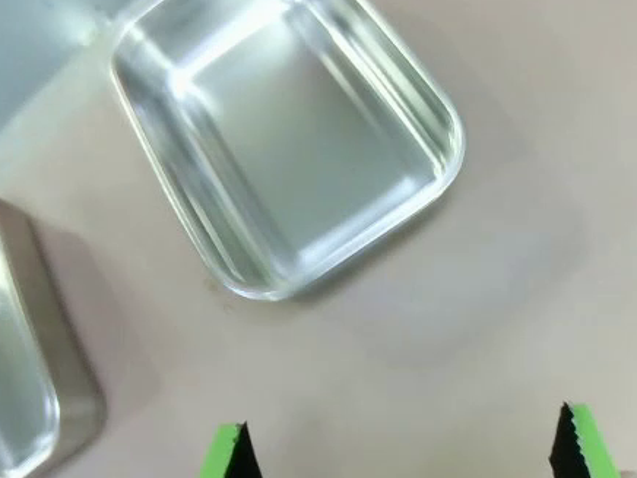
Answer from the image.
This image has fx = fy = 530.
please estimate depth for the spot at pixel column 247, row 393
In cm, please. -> roughly 27.5 centimeters
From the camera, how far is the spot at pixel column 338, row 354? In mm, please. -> roughly 268 millimeters
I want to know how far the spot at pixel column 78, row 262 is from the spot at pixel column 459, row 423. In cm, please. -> roughly 25.0 centimeters
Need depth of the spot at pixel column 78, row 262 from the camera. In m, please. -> roughly 0.320 meters
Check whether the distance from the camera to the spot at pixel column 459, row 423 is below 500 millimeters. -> yes
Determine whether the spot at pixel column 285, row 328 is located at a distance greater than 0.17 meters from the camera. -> yes
